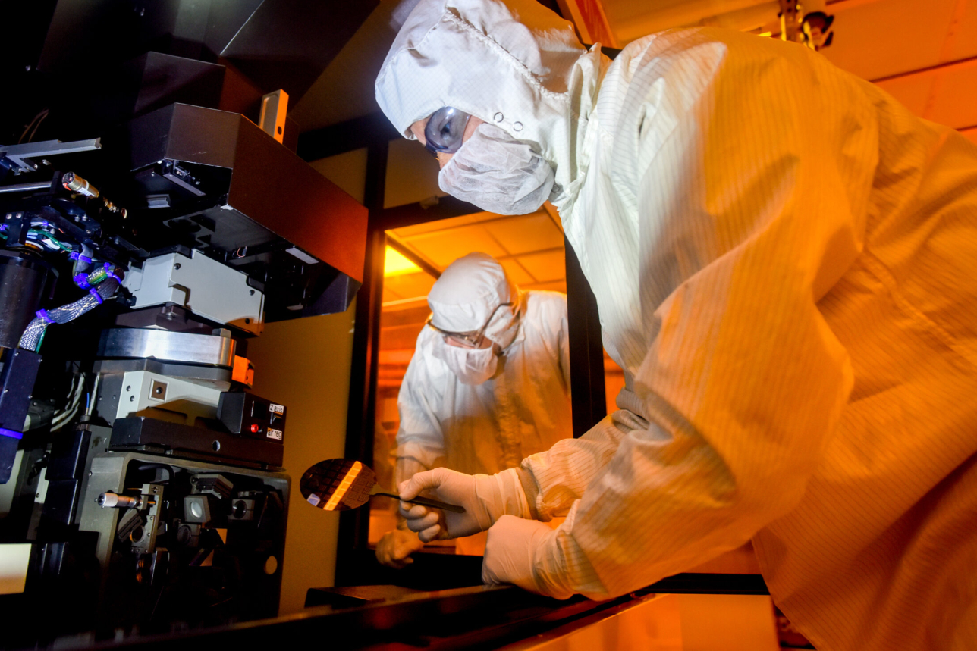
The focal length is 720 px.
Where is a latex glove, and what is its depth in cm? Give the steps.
Location: (466, 496)
Endpoints: (398, 509), (523, 494)
Size in the image = √((523 - 398)² + (509 - 494)²) = 126 px
Physical size ≈ 17.7 cm
Depth = focal length · physical size / size in the image = 720 · 17.7 / 126 = 101.1 cm
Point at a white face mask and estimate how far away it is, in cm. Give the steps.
Location: (497, 173)
Endpoints: (450, 161), (552, 188)
Size in the image = √((552 - 450)² + (188 - 161)²) = 106 px
Physical size ≈ 14.2 cm
Depth = focal length · physical size / size in the image = 720 · 14.2 / 106 = 96.5 cm
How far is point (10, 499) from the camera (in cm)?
88.9
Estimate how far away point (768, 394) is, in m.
0.55
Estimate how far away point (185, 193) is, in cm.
85.1
